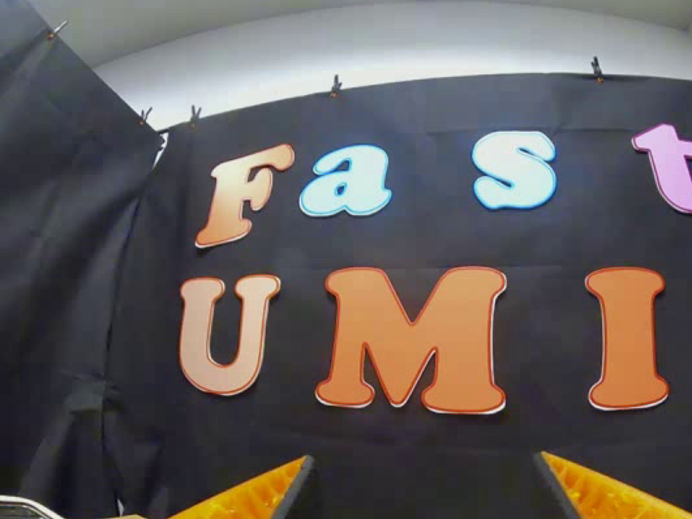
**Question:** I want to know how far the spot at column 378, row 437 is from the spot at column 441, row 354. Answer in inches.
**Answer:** 9

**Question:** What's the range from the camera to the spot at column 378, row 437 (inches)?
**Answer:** 29

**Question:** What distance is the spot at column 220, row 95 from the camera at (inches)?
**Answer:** 67

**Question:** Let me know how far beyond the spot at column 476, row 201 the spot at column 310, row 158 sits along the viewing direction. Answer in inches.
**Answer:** 10

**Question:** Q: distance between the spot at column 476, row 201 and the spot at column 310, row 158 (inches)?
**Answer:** 20

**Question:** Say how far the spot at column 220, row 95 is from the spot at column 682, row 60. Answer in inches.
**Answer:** 78

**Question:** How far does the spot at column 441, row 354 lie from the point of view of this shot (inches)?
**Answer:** 30

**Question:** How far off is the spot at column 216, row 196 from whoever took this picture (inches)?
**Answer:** 49

